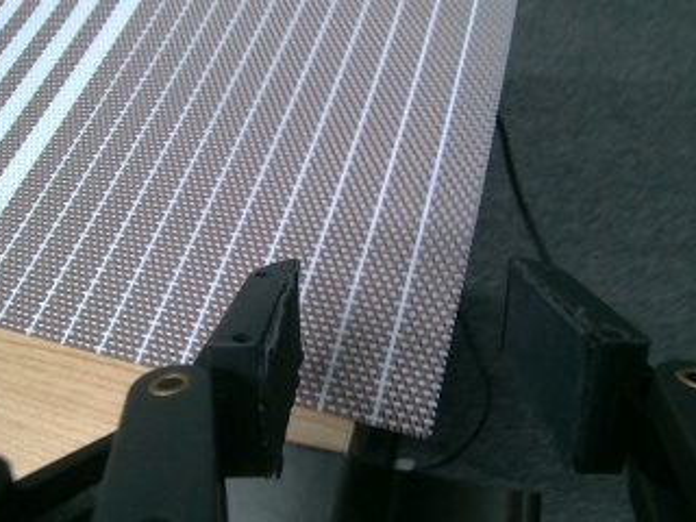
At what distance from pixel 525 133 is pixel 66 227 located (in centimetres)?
89.4

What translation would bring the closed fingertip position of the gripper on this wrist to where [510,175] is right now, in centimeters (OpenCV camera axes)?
(28.8, -16.8, 75.3)

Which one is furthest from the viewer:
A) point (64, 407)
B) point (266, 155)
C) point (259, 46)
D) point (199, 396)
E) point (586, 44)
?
point (586, 44)

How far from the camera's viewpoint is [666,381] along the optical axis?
0.205ft

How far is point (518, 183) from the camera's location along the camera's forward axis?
0.857 metres

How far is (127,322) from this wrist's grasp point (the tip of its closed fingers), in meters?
0.077

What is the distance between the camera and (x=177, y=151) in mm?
159

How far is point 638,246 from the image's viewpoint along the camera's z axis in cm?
76.0

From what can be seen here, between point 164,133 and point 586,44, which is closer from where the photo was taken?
point 164,133

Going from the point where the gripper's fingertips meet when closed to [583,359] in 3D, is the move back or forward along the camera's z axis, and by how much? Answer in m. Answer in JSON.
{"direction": "back", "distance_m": 0.044}

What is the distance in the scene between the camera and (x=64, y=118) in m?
0.180

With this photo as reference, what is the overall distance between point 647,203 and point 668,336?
0.760 ft

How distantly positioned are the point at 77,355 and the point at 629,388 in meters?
0.131

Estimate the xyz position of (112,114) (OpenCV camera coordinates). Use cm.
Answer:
(-8.6, -5.4, 17.5)

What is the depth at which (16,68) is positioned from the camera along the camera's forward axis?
0.660 feet

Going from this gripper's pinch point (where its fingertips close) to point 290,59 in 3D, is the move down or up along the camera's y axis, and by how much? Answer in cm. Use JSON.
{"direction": "up", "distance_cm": 8.0}

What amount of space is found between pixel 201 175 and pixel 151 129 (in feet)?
0.106

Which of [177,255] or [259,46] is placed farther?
[259,46]

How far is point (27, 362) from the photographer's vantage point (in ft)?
0.435

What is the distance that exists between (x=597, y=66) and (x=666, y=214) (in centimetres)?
35.5

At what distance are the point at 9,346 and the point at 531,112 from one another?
961 millimetres

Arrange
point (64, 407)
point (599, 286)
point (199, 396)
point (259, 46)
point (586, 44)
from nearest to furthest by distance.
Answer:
point (199, 396) → point (64, 407) → point (259, 46) → point (599, 286) → point (586, 44)

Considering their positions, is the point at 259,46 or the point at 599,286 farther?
the point at 599,286

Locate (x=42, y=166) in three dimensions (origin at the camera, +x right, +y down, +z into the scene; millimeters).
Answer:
(-108, -34, 170)

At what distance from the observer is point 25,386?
129 millimetres

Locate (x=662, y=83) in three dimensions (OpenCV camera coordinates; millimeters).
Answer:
(602, -340, 881)

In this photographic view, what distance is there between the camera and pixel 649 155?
32.37 inches
